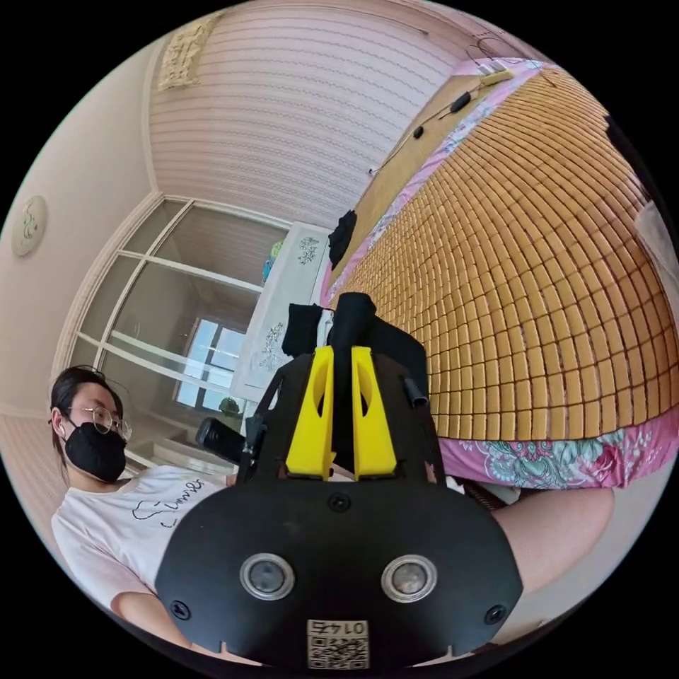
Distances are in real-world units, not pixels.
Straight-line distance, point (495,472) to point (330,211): 2.46 m.
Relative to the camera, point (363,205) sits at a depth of 1.48 m.
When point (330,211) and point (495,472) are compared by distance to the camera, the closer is point (495,472).
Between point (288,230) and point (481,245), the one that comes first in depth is point (481,245).
